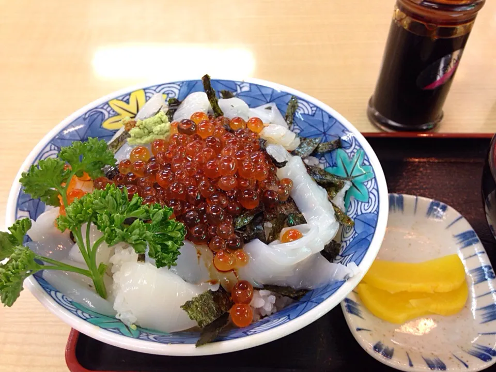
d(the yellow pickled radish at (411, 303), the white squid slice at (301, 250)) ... 84 mm
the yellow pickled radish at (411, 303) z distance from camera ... 302 mm
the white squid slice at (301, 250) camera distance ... 260 mm
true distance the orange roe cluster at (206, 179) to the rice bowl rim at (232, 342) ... 78 mm
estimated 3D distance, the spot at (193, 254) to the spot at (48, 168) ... 81 mm
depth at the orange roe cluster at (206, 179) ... 267 mm
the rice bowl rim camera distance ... 238 mm
